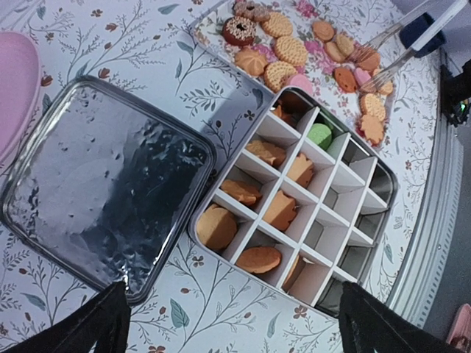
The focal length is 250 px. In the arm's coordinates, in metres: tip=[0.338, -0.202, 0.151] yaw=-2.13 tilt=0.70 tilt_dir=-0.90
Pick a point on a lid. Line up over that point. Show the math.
Lid: pixel (110, 173)
Going straight down, the gripper lands at: (193, 256)
Error right in the image: about -0.084 m
Error up in the image: about 0.078 m
Image right, in the arm's axes = (cos(yaw), sin(yaw)) = (cos(-2.13), sin(-2.13)) = (-0.531, -0.848)
Image up, in the arm's axes = (-sin(yaw), cos(yaw)) = (0.848, -0.531)
Move = error right * image right + error up * image up = -0.084 * (-0.531, -0.848) + 0.078 * (0.848, -0.531) = (0.111, 0.030) m
New position = tip + move = (0.338, -0.202) + (0.111, 0.030) = (0.449, -0.172) m
Length of the move = sqrt(0.111^2 + 0.030^2) = 0.115 m
Lined up before the move (within 0.02 m)? 0.115 >= 0.02, so no
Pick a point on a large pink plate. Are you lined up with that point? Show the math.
Large pink plate: pixel (23, 88)
Going straight down, the gripper lands at: (193, 256)
Error right in the image: about -0.212 m
Error up in the image: about 0.171 m
Image right, in the arm's axes = (cos(yaw), sin(yaw)) = (cos(-2.13), sin(-2.13)) = (-0.531, -0.848)
Image up, in the arm's axes = (-sin(yaw), cos(yaw)) = (0.848, -0.531)
Move = error right * image right + error up * image up = -0.212 * (-0.531, -0.848) + 0.171 * (0.848, -0.531) = (0.258, 0.089) m
New position = tip + move = (0.338, -0.202) + (0.258, 0.089) = (0.596, -0.113) m
Length of the move = sqrt(0.258^2 + 0.089^2) = 0.273 m
Lined up (within 0.02 m)? 0.273 >= 0.02, so no
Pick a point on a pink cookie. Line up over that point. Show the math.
Pink cookie: pixel (298, 80)
Going straight down, the gripper lands at: (193, 256)
Error right in the image: about 0.116 m
Error up in the image: about 0.198 m
Image right, in the arm's axes = (cos(yaw), sin(yaw)) = (cos(-2.13), sin(-2.13)) = (-0.531, -0.848)
Image up, in the arm's axes = (-sin(yaw), cos(yaw)) = (0.848, -0.531)
Move = error right * image right + error up * image up = 0.116 * (-0.531, -0.848) + 0.198 * (0.848, -0.531) = (0.106, -0.204) m
New position = tip + move = (0.338, -0.202) + (0.106, -0.204) = (0.444, -0.406) m
Length of the move = sqrt(0.106^2 + (-0.204)^2) = 0.230 m
Lined up before the move (within 0.02 m)? 0.230 >= 0.02, so no
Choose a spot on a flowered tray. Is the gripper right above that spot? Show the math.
Flowered tray: pixel (319, 66)
Going straight down, the gripper lands at: (193, 256)
Error right in the image: about 0.168 m
Error up in the image: about 0.247 m
Image right, in the arm's axes = (cos(yaw), sin(yaw)) = (cos(-2.13), sin(-2.13)) = (-0.531, -0.848)
Image up, in the arm's axes = (-sin(yaw), cos(yaw)) = (0.848, -0.531)
Move = error right * image right + error up * image up = 0.168 * (-0.531, -0.848) + 0.247 * (0.848, -0.531) = (0.120, -0.274) m
New position = tip + move = (0.338, -0.202) + (0.120, -0.274) = (0.458, -0.476) m
Length of the move = sqrt(0.120^2 + (-0.274)^2) = 0.299 m
Lined up (within 0.02 m)? 0.299 >= 0.02, so no
